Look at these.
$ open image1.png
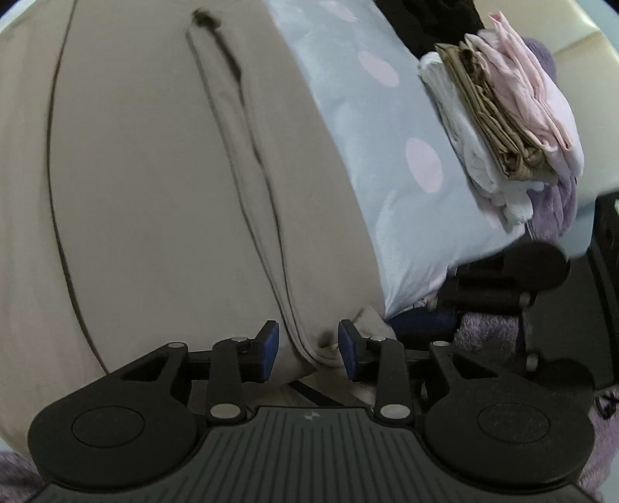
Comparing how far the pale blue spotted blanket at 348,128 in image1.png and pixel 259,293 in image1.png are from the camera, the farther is the pale blue spotted blanket at 348,128 in image1.png.
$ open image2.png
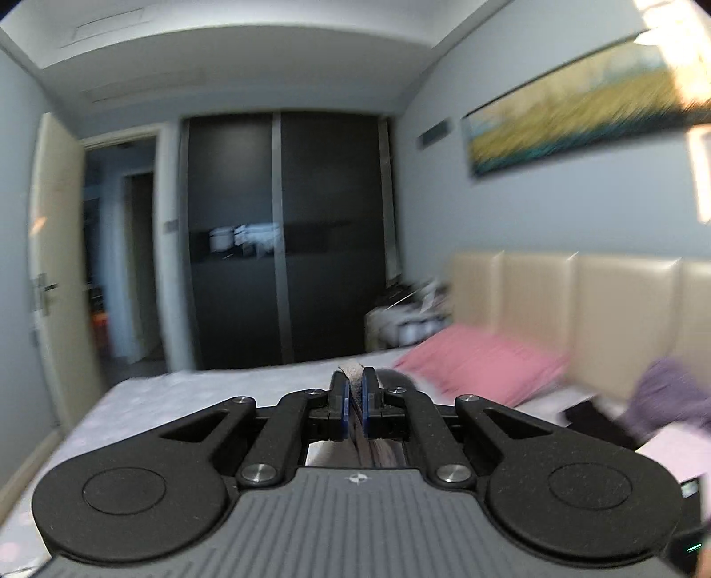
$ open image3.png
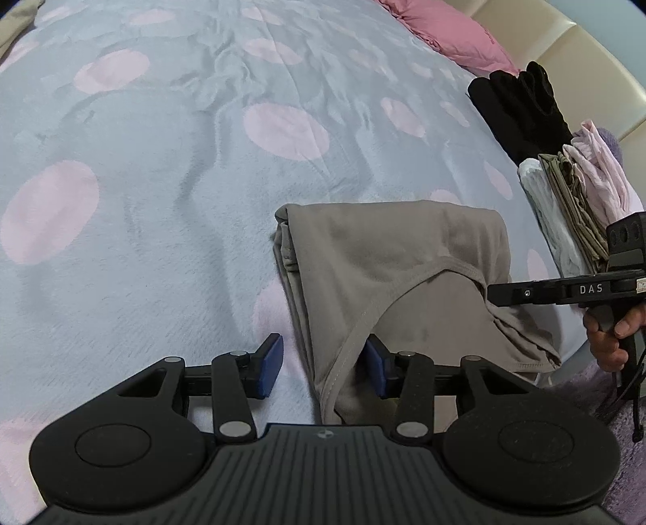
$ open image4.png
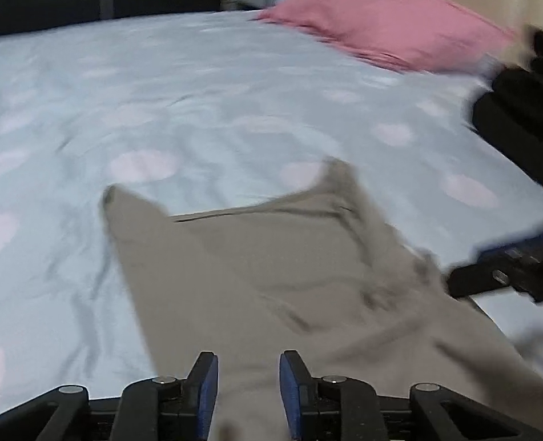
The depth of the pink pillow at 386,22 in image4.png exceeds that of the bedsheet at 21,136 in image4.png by forty-seven centimetres.
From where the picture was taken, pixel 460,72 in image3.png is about seventy centimetres away.
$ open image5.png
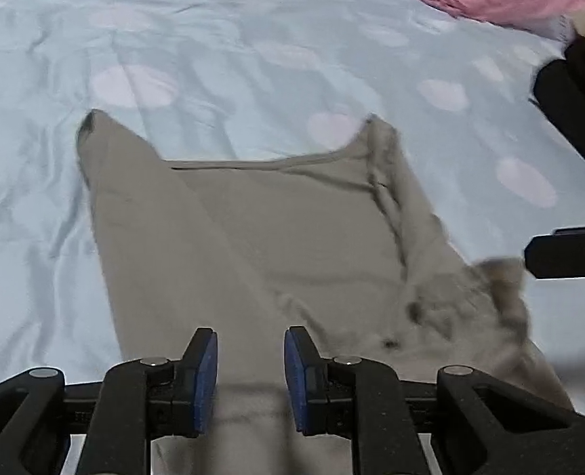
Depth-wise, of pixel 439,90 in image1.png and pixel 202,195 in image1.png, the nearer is pixel 202,195 in image1.png.
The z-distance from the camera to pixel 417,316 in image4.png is twenty-six centimetres.
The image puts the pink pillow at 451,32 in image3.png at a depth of seventy-three centimetres.
